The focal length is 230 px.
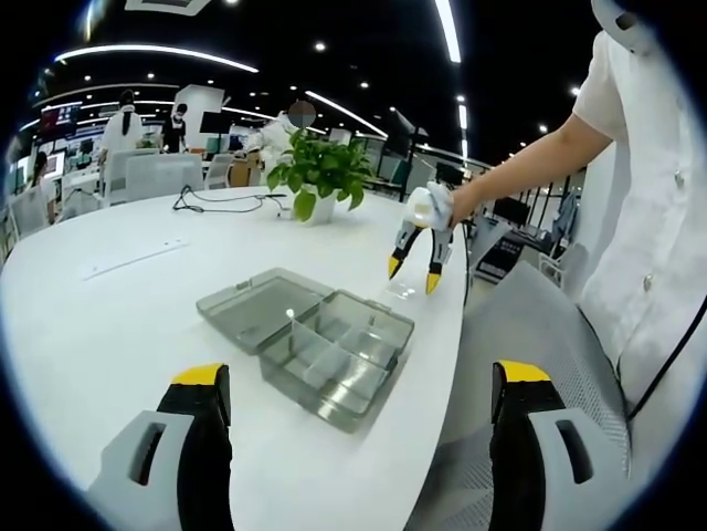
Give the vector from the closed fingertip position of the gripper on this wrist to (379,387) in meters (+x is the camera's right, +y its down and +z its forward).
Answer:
(0.018, 0.070, 0.103)

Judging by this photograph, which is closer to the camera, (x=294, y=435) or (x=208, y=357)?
(x=294, y=435)

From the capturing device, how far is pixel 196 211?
62.4 centimetres

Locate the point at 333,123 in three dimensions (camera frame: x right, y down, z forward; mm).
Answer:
(-636, -3506, 5023)

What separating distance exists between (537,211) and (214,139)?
20.891ft

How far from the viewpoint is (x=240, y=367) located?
0.21 meters

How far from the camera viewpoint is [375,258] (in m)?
0.59

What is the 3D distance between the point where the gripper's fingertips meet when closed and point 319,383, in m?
0.13

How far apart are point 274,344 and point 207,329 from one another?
0.353ft

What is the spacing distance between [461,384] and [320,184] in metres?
0.62

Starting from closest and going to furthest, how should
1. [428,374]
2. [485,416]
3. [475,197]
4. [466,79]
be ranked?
[485,416] < [428,374] < [475,197] < [466,79]

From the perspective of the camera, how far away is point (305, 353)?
25.3 centimetres

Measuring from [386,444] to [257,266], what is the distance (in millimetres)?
371

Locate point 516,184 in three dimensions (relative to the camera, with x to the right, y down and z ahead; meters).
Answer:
(0.285, -0.145, 0.332)

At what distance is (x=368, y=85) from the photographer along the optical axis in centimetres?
360.3

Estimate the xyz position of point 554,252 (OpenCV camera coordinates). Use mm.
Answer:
(2348, -140, 2070)

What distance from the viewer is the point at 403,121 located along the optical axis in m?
1.86

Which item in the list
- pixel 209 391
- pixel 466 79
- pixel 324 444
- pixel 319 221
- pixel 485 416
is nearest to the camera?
pixel 209 391

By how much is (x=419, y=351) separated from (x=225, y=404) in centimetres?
27.6

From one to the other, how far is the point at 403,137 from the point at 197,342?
7.360 feet

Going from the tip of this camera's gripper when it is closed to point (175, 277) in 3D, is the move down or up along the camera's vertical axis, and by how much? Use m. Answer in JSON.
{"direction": "up", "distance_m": 0.037}

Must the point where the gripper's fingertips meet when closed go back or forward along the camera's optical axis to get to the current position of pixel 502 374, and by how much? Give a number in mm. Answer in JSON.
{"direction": "back", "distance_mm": 31}

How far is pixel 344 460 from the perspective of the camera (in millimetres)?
147

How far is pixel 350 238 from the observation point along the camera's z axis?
0.70 metres

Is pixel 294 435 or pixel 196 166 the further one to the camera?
pixel 196 166

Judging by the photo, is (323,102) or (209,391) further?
(323,102)

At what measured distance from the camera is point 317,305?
281mm
